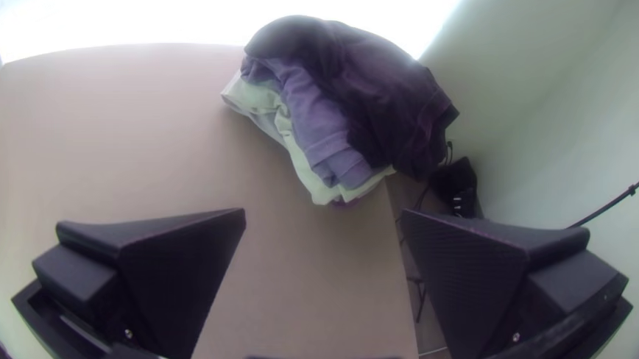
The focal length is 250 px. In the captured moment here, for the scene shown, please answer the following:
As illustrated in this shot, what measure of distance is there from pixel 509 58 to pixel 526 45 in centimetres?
10.4

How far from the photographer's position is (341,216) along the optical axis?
37.9cm

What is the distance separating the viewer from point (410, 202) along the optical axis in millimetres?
1514

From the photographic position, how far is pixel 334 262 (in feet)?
1.129

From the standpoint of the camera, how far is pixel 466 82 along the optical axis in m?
0.872

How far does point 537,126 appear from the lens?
3.228ft

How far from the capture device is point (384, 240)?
380mm

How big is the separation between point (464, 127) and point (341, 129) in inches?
46.03

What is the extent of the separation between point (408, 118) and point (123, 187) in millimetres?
400

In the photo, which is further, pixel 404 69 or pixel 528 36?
pixel 528 36

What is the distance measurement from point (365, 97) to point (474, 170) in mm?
1610

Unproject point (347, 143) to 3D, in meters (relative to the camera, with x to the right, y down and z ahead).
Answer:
(0.032, -0.040, 0.279)

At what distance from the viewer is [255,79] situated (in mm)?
328

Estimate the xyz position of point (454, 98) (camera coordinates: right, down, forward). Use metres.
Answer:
(0.601, -0.348, 0.965)

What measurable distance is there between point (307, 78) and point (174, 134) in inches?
9.28

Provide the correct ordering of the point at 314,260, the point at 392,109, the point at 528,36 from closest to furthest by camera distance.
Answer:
the point at 392,109, the point at 314,260, the point at 528,36

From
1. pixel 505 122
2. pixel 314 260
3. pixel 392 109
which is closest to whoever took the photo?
pixel 392 109

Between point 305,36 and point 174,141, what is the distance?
0.844 feet

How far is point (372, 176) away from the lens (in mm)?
306

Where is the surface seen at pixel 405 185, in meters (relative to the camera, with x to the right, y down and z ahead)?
(0.547, 0.048, 1.560)

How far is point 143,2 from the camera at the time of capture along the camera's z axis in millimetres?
462

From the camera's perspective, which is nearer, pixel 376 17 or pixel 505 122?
pixel 376 17
